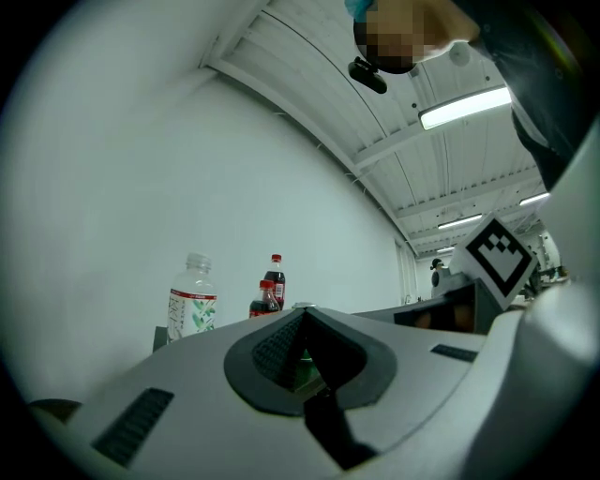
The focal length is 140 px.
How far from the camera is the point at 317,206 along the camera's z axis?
48.65 inches

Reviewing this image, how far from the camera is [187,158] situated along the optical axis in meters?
0.570

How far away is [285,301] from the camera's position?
2.673ft

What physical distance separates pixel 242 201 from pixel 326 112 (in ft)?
4.472

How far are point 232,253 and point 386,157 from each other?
2179 millimetres

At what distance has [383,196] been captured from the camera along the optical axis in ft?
7.948

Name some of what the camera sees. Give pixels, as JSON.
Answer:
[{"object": "clear bottle", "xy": [192, 302]}]

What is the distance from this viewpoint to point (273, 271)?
0.382m

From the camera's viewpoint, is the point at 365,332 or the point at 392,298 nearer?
the point at 365,332

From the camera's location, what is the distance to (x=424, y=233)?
3510 mm

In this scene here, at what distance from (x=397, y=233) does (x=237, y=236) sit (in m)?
3.924

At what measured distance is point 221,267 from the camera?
62.1cm

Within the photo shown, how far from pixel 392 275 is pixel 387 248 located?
1.671 feet

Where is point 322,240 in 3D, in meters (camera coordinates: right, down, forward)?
(0.166, 0.019, 1.179)

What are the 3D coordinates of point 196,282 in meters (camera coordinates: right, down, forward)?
(-0.148, 0.062, 0.166)

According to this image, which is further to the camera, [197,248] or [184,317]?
[197,248]

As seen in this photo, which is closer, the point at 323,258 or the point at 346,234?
the point at 323,258

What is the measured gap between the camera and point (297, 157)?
1.210m
